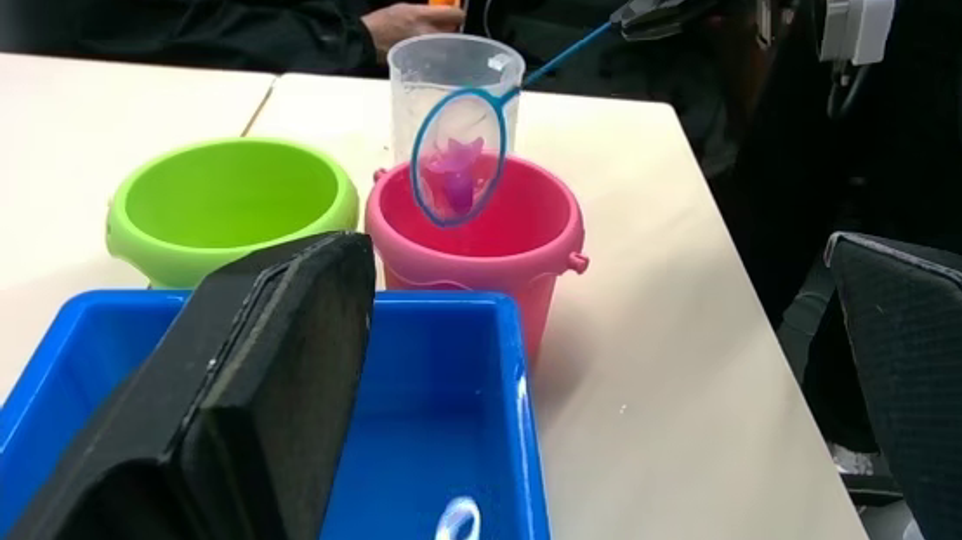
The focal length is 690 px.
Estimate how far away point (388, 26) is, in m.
0.893
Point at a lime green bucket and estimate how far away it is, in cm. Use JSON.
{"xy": [205, 204], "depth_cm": 36.6}
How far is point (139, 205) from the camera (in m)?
0.333
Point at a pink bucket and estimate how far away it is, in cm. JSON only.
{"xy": [507, 263], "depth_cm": 32.4}
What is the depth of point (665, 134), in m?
0.680
